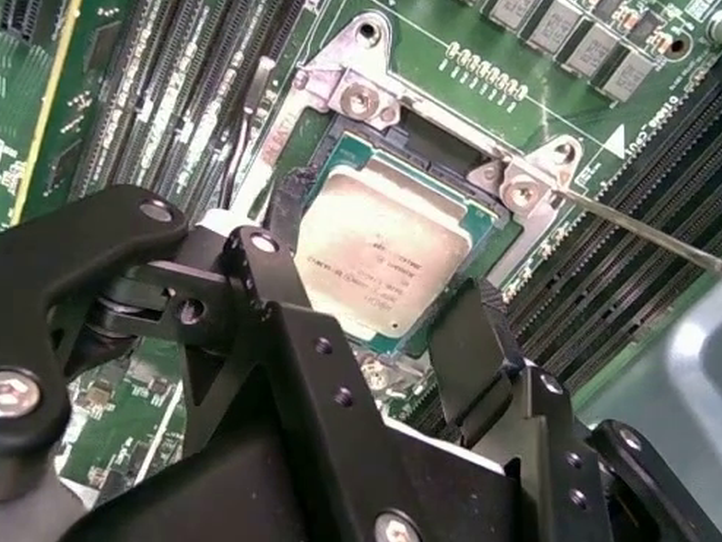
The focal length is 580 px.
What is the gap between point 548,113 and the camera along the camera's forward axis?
141 millimetres

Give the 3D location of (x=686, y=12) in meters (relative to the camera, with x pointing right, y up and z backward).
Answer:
(0.071, 0.057, -0.130)

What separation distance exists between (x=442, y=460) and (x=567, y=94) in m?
0.093

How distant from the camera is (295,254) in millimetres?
151

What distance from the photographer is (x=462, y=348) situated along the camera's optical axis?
0.144 meters

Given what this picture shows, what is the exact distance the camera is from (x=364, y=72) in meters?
0.133

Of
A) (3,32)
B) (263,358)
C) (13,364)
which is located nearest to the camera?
(13,364)

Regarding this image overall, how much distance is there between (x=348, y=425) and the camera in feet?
0.247

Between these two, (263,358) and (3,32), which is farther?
(3,32)

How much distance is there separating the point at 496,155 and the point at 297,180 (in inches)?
1.91

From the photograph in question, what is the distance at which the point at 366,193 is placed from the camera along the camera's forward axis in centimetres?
14.3

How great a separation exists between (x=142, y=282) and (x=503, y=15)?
0.091m

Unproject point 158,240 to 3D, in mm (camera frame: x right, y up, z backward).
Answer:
(-35, 5, -100)

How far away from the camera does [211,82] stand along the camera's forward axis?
5.29 inches

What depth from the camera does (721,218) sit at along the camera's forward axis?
0.502 feet

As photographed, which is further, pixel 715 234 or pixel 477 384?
pixel 715 234

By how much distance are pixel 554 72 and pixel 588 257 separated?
0.052m
